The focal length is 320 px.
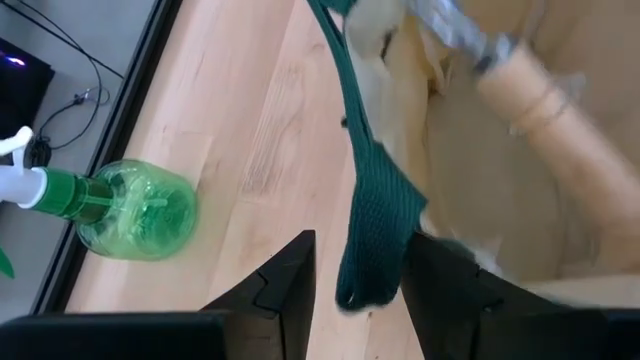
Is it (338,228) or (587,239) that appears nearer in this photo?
(587,239)

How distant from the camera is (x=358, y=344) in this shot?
0.230 metres

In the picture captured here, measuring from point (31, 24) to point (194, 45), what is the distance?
8.855 feet

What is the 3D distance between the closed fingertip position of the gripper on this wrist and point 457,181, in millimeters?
154

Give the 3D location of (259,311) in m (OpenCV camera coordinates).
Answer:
(-0.011, 0.023, 0.057)

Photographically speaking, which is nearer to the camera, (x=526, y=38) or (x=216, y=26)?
(x=526, y=38)

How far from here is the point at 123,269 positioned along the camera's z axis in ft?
1.030

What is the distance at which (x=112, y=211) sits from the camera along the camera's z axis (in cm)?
25.1

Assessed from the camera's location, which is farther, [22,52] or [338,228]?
[22,52]

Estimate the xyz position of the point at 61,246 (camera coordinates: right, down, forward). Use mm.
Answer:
(-262, 64, 322)

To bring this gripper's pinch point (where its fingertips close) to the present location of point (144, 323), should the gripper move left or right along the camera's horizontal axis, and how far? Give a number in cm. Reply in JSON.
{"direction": "left", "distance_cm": 3.0}

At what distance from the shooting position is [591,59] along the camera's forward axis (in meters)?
0.228

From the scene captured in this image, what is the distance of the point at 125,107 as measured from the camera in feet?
1.158

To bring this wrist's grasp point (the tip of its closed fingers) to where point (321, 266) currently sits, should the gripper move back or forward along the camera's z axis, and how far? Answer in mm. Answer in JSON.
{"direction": "forward", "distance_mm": 144}

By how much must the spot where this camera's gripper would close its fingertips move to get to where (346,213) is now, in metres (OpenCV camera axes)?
(0.009, 0.005, 0.149)

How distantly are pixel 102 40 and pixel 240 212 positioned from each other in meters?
2.169

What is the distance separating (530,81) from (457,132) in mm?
147

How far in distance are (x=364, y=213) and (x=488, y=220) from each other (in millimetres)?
160

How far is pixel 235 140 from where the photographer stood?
31.4 centimetres

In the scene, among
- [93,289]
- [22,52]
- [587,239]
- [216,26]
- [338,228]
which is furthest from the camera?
[22,52]

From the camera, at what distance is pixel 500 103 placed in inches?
4.12

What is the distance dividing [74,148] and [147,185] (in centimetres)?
183.7

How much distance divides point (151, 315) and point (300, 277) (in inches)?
1.63

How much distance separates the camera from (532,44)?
244 mm

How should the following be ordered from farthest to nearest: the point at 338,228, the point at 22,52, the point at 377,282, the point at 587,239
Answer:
the point at 22,52 → the point at 338,228 → the point at 587,239 → the point at 377,282

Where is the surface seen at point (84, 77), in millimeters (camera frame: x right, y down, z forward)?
(-1356, -601, 1825)

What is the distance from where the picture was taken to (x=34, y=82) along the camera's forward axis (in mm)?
1863
